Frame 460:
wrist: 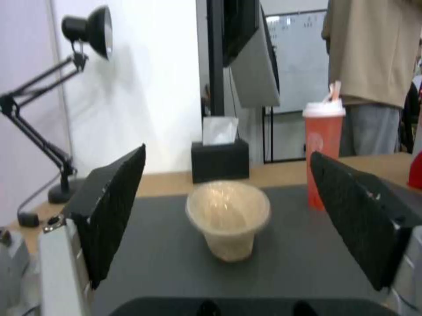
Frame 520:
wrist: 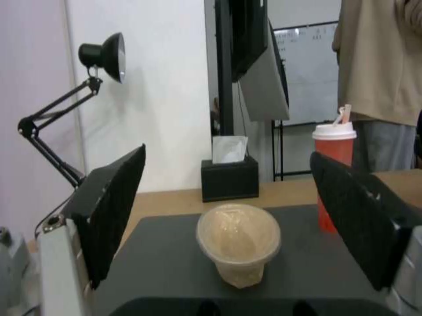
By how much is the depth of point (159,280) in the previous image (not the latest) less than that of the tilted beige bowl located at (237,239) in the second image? 107 mm
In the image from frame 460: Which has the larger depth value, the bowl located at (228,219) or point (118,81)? point (118,81)
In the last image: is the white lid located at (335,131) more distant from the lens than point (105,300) yes
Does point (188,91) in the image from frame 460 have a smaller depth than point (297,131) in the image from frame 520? yes
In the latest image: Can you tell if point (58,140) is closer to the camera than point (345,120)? no
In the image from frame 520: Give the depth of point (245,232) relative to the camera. 451 mm
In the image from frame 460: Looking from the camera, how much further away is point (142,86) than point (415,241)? 751 mm
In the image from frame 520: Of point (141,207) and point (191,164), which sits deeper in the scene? point (191,164)
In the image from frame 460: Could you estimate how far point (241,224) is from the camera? 415 mm
